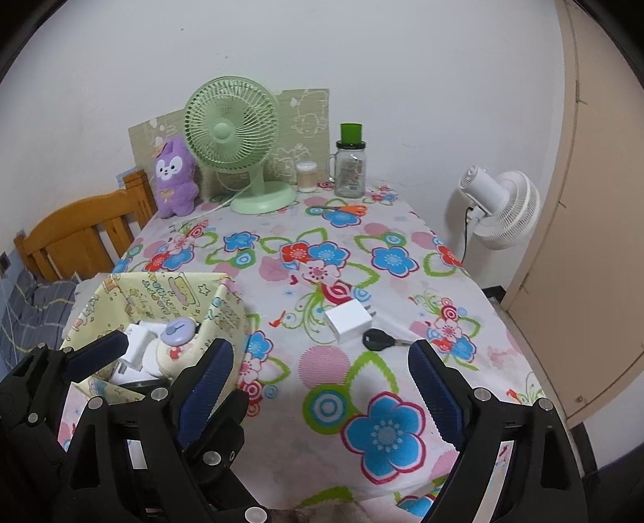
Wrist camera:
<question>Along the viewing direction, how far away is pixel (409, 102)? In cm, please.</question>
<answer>59.4 cm</answer>
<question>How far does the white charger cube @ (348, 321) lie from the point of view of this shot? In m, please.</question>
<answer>0.280 m</answer>
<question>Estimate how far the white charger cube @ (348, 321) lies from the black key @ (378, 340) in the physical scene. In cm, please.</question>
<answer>4.4 cm</answer>
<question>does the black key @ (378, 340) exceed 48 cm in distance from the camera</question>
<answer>Nope</answer>
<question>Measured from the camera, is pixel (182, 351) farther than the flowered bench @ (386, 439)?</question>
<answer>Yep</answer>
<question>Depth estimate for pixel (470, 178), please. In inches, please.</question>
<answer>24.5 in</answer>
